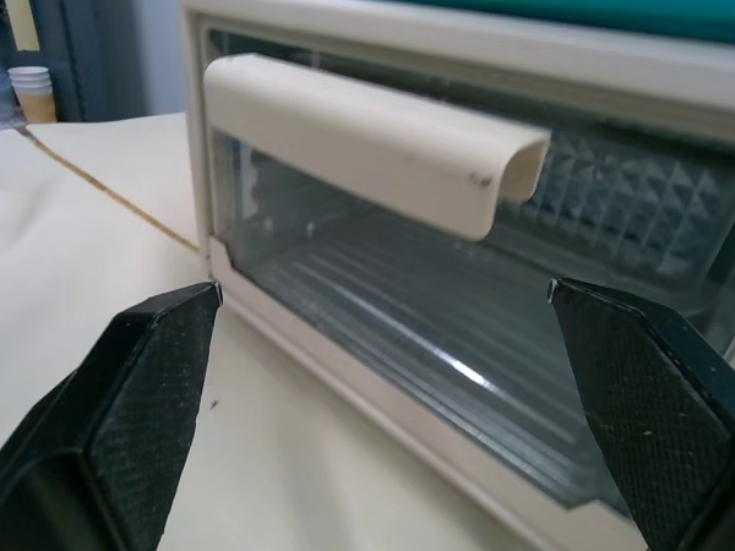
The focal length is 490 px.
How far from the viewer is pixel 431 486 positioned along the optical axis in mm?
223

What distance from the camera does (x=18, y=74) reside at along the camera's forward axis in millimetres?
937

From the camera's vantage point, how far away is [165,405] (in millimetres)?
74

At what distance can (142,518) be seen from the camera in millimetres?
66

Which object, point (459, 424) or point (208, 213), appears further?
point (208, 213)

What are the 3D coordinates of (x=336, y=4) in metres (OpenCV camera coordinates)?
(-0.012, -0.104, 0.183)

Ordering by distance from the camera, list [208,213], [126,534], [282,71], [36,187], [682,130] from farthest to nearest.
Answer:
[36,187], [208,213], [282,71], [682,130], [126,534]

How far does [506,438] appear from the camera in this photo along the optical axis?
0.206 metres

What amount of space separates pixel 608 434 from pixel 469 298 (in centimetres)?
22.3

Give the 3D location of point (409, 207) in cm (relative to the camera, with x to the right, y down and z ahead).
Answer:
(1.3, -2.1, 14.5)

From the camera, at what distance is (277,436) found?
0.788 ft

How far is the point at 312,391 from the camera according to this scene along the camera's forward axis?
0.269 metres

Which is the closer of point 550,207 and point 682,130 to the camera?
point 682,130

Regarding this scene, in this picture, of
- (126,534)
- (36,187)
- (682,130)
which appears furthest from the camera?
(36,187)

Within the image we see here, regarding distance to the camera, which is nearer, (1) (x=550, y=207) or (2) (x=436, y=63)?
(2) (x=436, y=63)

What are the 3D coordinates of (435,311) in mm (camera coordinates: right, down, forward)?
(40, 21, 285)

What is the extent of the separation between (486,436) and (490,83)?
14.0 centimetres

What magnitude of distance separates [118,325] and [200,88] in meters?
0.207

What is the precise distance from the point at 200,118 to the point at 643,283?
28.9cm

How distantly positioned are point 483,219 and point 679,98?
2.27 inches

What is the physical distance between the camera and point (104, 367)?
6.5cm

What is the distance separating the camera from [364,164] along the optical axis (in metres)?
0.154

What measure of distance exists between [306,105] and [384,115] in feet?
0.105
